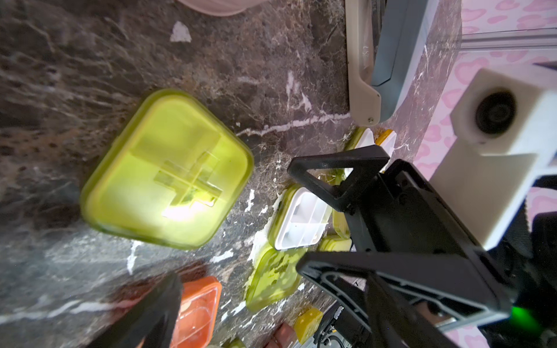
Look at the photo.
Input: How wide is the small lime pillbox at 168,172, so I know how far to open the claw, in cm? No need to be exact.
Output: approx. 7cm
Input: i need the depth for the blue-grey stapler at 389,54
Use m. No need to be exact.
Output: approx. 0.17m
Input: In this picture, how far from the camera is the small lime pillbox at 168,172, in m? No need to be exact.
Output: approx. 0.10m
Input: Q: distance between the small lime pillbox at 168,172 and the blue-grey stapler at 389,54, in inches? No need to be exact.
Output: approx. 8in
